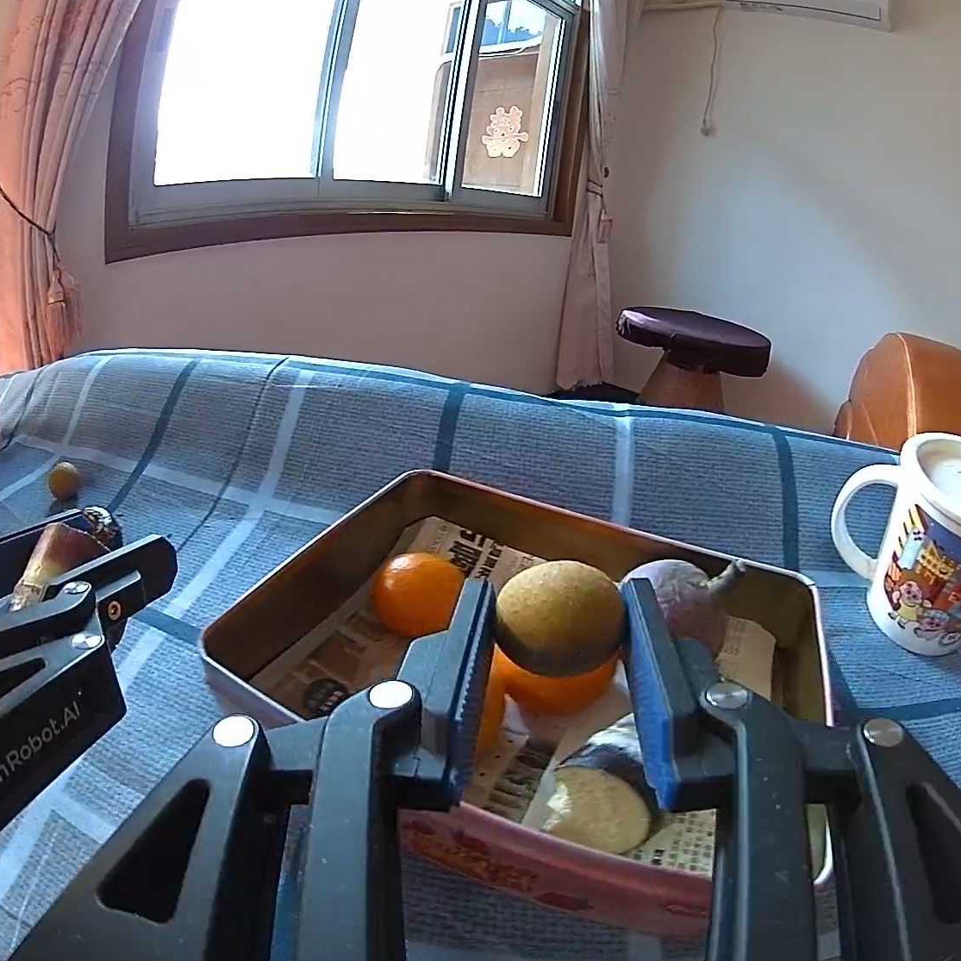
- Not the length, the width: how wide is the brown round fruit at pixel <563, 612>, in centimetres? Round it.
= 3
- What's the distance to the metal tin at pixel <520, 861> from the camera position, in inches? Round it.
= 4
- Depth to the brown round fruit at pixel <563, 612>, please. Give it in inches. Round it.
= 4
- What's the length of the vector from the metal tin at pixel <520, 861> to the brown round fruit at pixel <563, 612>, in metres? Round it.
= 0.07
